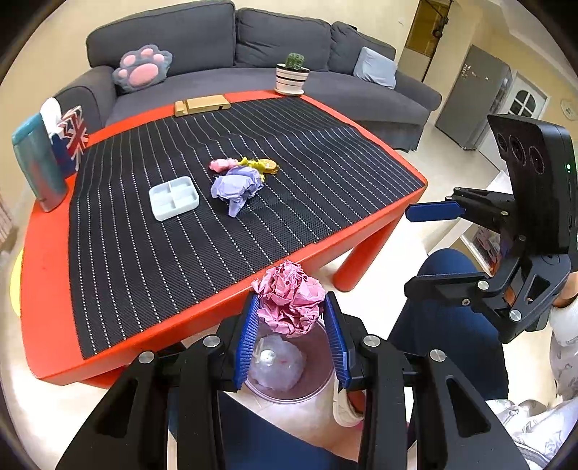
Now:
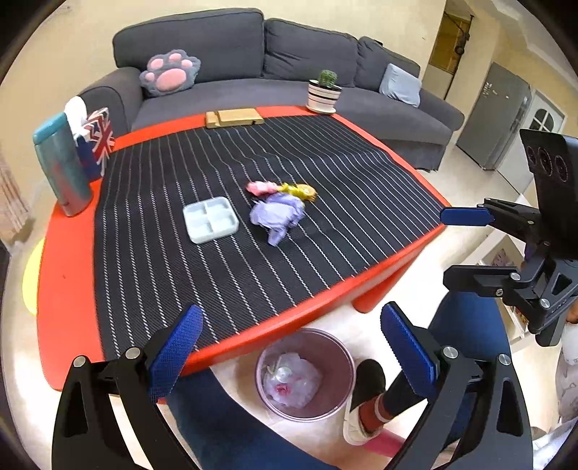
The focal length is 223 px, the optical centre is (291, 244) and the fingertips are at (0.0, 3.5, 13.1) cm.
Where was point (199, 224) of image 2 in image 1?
[164, 203]
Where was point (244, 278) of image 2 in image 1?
[204, 251]
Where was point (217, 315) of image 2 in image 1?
[179, 288]
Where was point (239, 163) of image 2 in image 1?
[204, 145]
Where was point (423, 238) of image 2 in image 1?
[393, 205]
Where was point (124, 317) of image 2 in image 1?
[96, 301]
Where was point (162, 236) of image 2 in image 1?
[130, 219]
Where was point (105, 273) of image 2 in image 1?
[79, 261]
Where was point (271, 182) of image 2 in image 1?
[233, 159]
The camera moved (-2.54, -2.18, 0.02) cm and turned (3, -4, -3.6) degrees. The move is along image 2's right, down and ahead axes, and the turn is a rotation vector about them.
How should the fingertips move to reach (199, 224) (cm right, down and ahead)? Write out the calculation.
In image 1: (164, 203)
Lens distortion: too large to triangulate
Depth by eye ≈ 23.6 cm
Right of the camera ≈ -10.3 cm
Down from the camera ≈ -2.3 cm
From the fingertips = (right, down, depth) - fingertips = (-10.3, -2.3, 23.6) - (0.0, 3.5, 13.1) = (-10.3, -5.8, 10.5) cm
Would the fingertips close on that exact spot? no
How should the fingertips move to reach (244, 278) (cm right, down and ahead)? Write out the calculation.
In image 1: (204, 251)
Lens distortion: too large to triangulate
Depth by eye ≈ 21.6 cm
Right of the camera ≈ -4.7 cm
Down from the camera ≈ 3.4 cm
From the fingertips = (right, down, depth) - fingertips = (-4.7, 3.4, 21.6) - (0.0, 3.5, 13.1) = (-4.7, -0.1, 8.5) cm
Would the fingertips close on that exact spot? no
